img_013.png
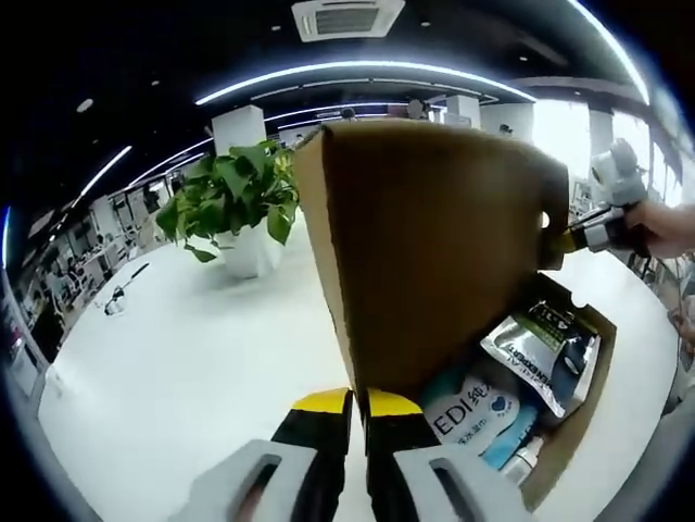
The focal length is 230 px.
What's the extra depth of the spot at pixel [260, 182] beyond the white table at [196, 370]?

8.7 centimetres

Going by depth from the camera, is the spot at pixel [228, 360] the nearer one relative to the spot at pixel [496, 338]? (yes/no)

no

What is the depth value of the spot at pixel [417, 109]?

231.5 centimetres

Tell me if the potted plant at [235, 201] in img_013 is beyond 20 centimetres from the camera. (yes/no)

yes

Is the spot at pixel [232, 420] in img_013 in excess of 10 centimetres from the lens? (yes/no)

yes

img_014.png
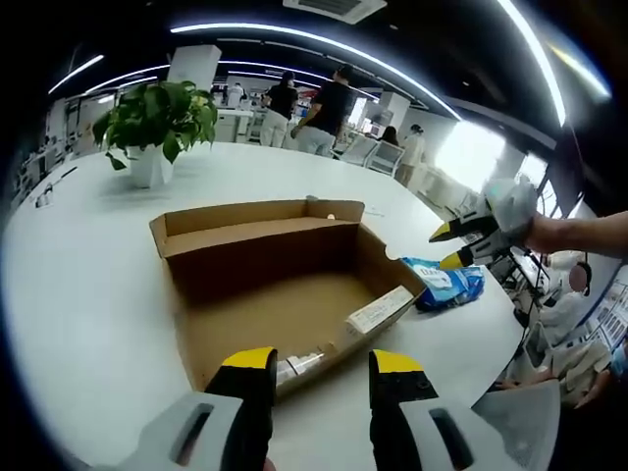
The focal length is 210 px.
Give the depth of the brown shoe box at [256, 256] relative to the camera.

24.6 centimetres

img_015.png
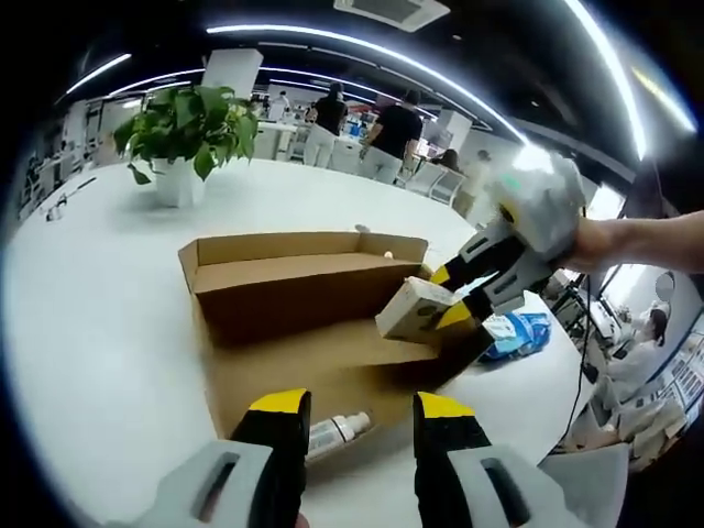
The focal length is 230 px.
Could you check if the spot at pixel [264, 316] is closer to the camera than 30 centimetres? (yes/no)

yes

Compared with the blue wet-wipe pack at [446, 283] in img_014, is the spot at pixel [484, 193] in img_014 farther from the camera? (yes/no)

no

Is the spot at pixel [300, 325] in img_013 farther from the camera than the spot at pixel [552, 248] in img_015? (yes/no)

yes

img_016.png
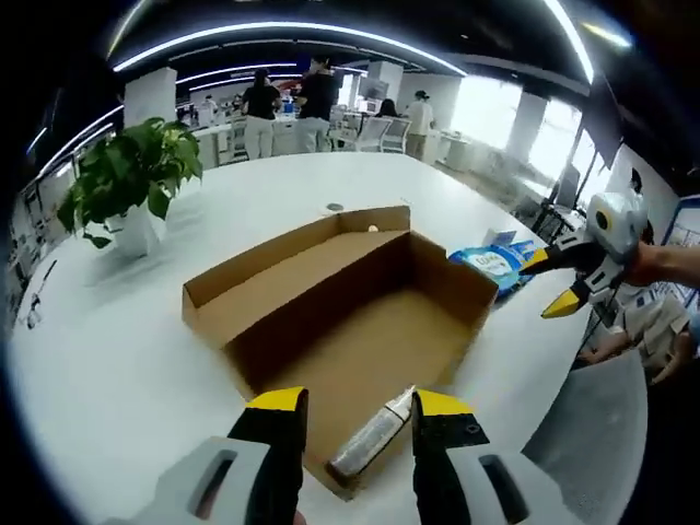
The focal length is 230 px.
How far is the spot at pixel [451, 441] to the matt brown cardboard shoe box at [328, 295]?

20.7 centimetres

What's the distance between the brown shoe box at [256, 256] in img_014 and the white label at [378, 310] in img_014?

16.1 centimetres

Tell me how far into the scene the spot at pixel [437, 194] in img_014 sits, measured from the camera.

378.2 centimetres

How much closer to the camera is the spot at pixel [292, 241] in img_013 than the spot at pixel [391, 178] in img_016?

12.2 centimetres

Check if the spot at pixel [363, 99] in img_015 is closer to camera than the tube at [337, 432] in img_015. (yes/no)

no

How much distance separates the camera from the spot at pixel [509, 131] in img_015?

333.3 centimetres

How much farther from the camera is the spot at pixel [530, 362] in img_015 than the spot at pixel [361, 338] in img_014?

17.5 centimetres

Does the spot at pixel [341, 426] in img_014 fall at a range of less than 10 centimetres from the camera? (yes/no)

no

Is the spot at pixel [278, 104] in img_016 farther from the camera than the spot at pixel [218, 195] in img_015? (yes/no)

yes

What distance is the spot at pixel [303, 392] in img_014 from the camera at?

19.2 centimetres

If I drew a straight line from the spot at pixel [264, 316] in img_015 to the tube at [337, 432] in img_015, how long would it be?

13.6 centimetres

